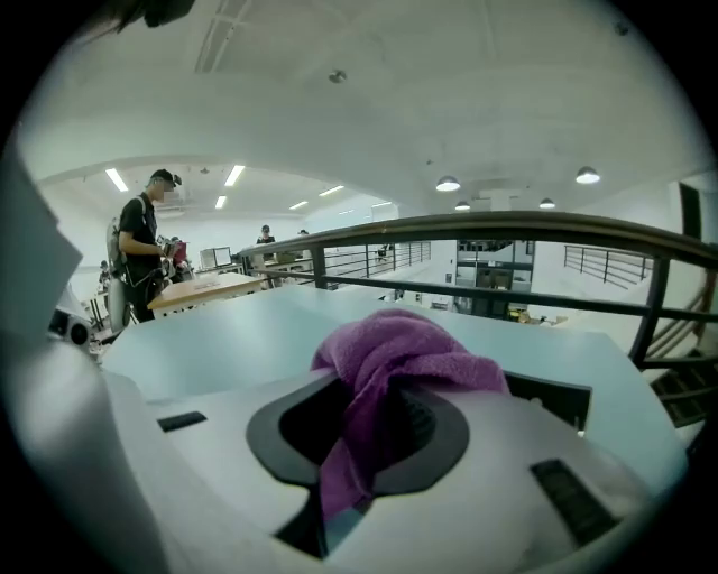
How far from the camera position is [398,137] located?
281.7cm

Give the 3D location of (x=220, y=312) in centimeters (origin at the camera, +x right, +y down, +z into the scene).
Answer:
(-49.6, 10.3, 50.2)

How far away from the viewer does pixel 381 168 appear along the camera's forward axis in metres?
3.327

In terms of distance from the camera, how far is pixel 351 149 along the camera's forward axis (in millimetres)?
2626

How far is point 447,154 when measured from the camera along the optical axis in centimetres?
314.7

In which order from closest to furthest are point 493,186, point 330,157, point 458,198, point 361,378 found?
point 361,378, point 330,157, point 493,186, point 458,198

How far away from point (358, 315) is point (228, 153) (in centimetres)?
244.6

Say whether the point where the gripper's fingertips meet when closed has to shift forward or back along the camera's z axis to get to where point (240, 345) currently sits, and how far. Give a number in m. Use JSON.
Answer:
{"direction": "forward", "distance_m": 0.212}

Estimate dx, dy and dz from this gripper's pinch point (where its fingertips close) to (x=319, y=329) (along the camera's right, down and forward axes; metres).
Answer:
(-0.089, 0.055, 0.281)

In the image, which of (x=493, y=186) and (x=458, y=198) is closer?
(x=493, y=186)

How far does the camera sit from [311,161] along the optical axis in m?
2.277

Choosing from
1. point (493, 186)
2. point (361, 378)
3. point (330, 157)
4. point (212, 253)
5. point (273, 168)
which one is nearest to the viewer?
point (361, 378)

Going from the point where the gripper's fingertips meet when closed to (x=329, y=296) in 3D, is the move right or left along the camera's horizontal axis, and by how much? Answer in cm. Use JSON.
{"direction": "left", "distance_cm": 10.9}

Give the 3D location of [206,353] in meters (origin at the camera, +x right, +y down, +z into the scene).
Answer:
(-0.325, 0.150, 0.274)

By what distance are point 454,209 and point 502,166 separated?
96.42 inches

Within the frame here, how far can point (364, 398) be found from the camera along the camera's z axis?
0.081m

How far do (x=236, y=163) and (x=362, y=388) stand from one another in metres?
2.596

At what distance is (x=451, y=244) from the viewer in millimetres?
6463

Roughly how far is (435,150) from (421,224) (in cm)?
414.3

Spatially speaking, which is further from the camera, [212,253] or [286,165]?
[212,253]

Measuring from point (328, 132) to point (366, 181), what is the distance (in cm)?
128.1

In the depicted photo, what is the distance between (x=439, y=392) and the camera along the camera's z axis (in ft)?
0.211

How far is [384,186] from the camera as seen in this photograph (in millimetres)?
3652

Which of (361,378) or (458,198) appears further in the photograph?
(458,198)

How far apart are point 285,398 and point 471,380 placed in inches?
3.31

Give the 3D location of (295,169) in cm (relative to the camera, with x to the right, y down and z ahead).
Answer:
(-95.6, -169.5, 216.9)

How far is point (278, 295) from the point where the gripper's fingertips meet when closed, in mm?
672
